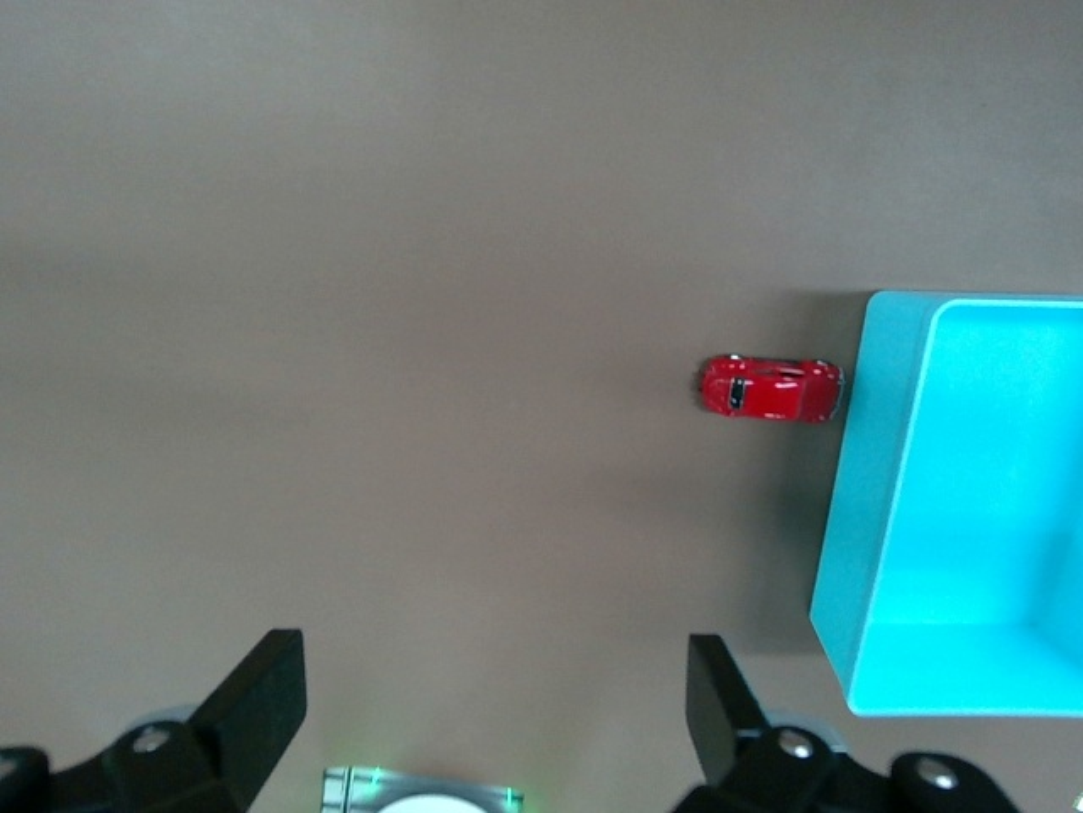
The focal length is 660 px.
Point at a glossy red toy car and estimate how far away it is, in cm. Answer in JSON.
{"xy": [738, 388], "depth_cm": 48.9}
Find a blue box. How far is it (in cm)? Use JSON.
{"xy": [950, 597], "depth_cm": 58.5}
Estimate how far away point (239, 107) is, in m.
0.446
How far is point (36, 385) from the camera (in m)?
0.506
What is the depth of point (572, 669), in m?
0.606
